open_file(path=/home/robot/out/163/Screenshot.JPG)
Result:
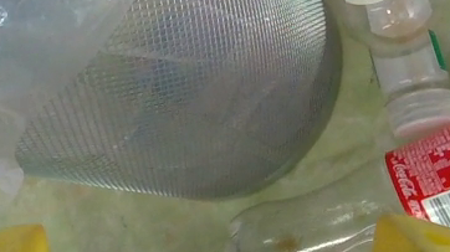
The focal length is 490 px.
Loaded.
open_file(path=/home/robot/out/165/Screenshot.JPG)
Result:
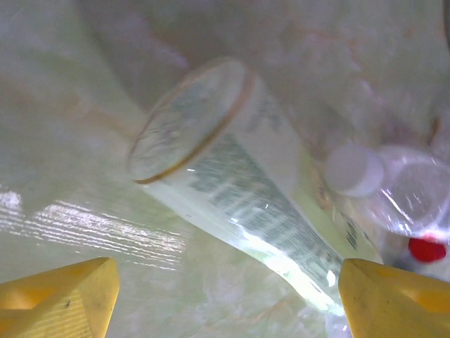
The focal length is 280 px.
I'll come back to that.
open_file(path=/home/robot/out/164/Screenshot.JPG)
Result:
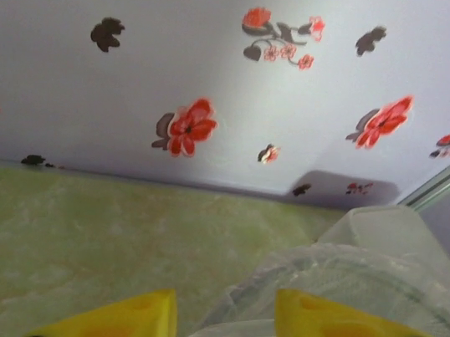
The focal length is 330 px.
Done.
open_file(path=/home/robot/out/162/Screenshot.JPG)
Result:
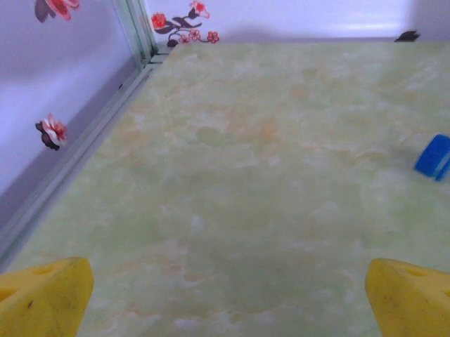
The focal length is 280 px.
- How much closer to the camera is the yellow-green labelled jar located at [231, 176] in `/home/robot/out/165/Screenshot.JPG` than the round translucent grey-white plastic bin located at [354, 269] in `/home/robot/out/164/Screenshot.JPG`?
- 106mm.
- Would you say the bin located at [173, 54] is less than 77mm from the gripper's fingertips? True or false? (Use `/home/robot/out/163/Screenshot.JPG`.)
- False.
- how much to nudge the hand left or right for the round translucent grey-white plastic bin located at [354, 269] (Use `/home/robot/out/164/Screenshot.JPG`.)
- Right 79mm.
